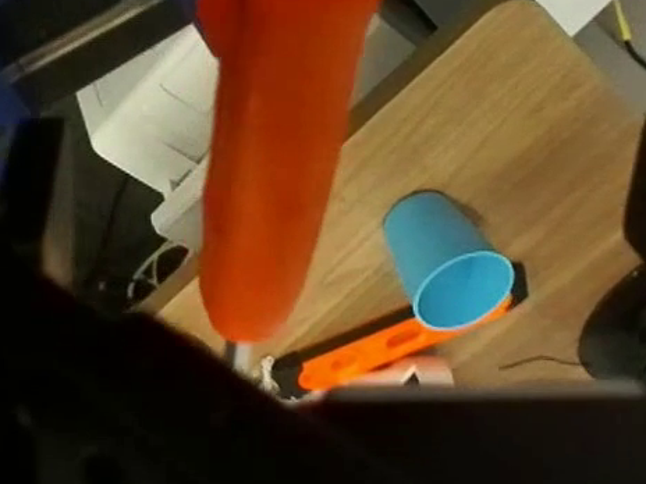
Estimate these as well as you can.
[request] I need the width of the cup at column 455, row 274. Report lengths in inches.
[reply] Something like 2.8 in.
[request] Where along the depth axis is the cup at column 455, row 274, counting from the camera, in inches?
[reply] The camera is 29.7 in from the cup at column 455, row 274.
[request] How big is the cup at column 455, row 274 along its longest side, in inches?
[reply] Roughly 4.1 in.
